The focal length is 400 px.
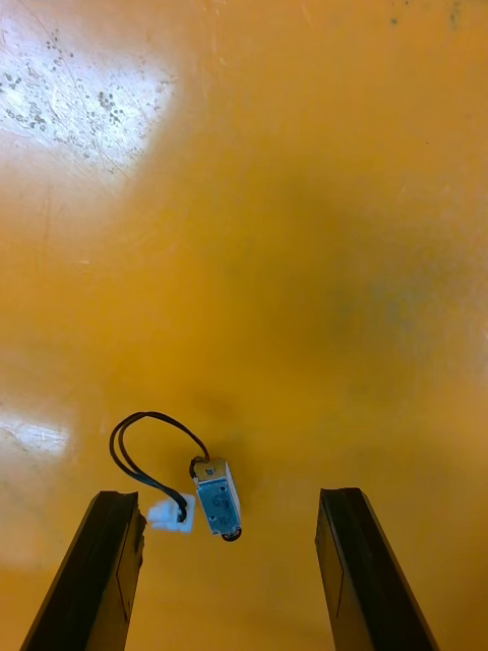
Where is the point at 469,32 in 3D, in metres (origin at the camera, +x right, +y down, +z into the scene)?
(0.060, -0.073, 0.102)

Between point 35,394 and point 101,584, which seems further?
point 35,394

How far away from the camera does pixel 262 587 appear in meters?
0.148

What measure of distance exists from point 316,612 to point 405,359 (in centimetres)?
10.7

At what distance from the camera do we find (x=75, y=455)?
5.07 inches

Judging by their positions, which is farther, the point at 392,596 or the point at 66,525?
the point at 66,525

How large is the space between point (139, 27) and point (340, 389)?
0.114 m

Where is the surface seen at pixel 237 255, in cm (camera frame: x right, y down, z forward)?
(0.1, -1.7, 11.4)

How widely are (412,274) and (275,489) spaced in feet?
0.275

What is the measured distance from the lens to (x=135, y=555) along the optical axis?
0.094m

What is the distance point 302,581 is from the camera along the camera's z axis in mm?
148

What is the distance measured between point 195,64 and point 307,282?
65 mm

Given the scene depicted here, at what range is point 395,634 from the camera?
6.4cm

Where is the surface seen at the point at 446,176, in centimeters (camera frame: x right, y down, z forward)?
(6.0, -3.9, 11.1)

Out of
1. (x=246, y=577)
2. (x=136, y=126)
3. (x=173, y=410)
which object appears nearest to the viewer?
(x=136, y=126)

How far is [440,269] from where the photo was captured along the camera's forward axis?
0.118 m

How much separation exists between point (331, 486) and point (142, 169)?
11.8cm

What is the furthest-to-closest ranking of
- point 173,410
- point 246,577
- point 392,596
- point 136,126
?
point 246,577, point 173,410, point 136,126, point 392,596

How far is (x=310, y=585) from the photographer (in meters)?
0.149

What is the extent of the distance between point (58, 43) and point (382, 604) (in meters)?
0.139

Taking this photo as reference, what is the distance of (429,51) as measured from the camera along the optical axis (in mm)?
102

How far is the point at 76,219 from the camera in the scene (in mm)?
109
